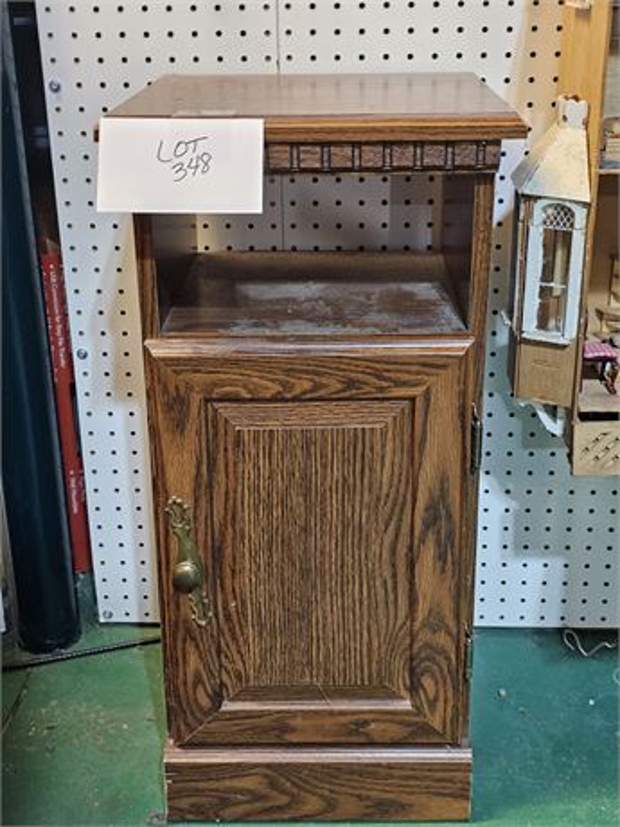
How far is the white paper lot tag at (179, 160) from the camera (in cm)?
98.9
